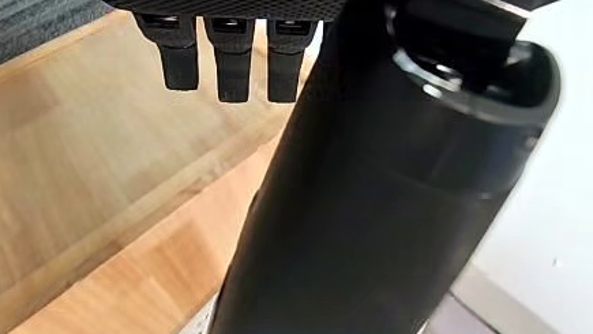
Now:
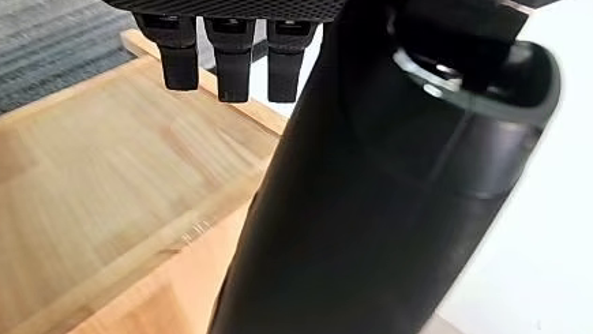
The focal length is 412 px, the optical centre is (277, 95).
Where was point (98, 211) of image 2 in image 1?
[122, 151]
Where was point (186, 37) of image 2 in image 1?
on the gripper
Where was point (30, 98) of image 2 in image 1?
[50, 35]
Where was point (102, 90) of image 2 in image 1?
[120, 27]
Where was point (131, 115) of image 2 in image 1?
[149, 53]
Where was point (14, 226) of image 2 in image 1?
[44, 164]
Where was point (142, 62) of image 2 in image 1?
out of view
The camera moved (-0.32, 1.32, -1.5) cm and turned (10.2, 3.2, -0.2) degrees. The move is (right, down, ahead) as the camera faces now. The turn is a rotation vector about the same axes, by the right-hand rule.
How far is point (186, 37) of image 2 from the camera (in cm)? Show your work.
Same point in image 1: it moves with the camera, so can't triangulate
Estimated depth ≈ 16.0 cm
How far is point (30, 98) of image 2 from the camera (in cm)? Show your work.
Same point in image 1: (50, 35)
Lens distortion: small
With the camera's turn undone = (50, 35) rotated by (-10.2, -3.2, 0.2) degrees = (22, 107)
Disparity in y = 107 - 98 = 9 px, too small to triangulate
Estimated depth ≈ 64.4 cm
